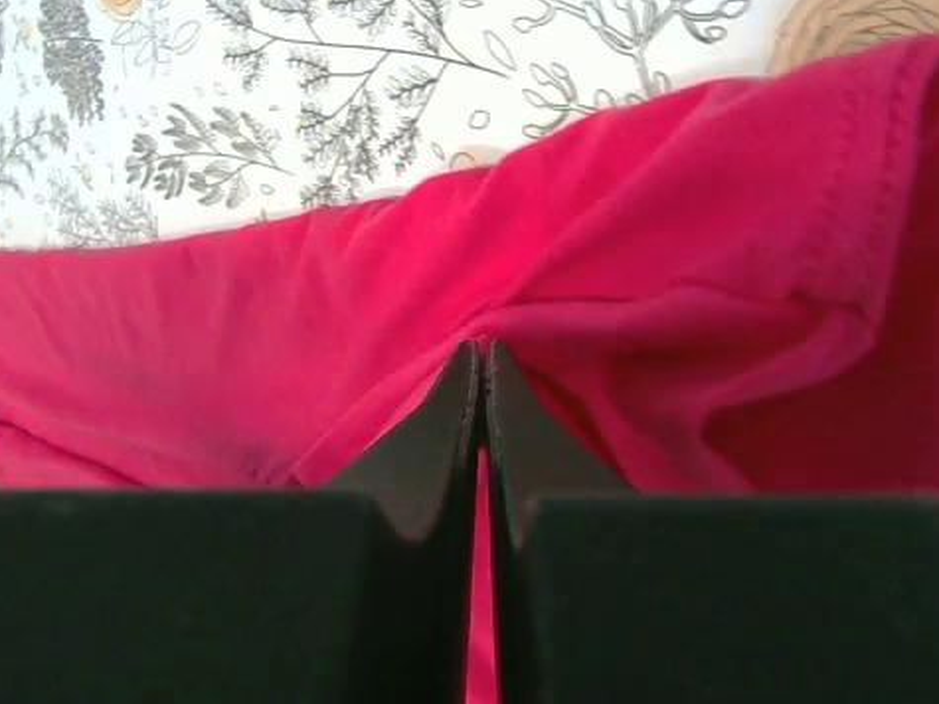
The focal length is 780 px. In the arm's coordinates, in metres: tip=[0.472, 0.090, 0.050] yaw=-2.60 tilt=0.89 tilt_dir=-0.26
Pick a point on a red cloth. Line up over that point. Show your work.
Red cloth: at (791, 281)
Where the gripper would land: (534, 332)
Gap right in the picture ≈ 0.049 m
Gap up in the picture ≈ 0.021 m
Picture right, in the arm's axes = (cos(yaw), sin(yaw)) = (cos(-2.60), sin(-2.60)) = (-0.857, -0.516)
Picture up, in the arm's axes = (-sin(yaw), cos(yaw)) = (0.516, -0.857)
Move = gap right × picture right + gap up × picture up = 0.049 × (-0.857, -0.516) + 0.021 × (0.516, -0.857) = (-0.031, -0.043) m
New position = tip + move = (0.472, 0.090) + (-0.031, -0.043) = (0.441, 0.047) m
Distance to move = √((-0.031)² + (-0.043)²) = 0.053 m
Already lined up (within 0.02 m)? 0.053 ≥ 0.02, so no
